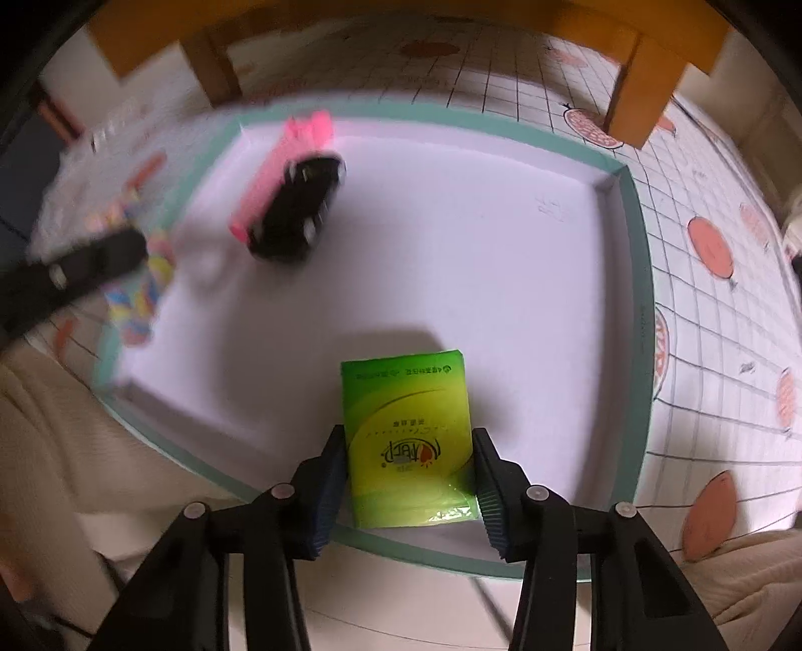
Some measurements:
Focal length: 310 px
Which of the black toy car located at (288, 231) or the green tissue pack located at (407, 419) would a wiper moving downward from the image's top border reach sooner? the black toy car
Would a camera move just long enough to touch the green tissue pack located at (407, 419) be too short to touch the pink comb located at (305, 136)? yes
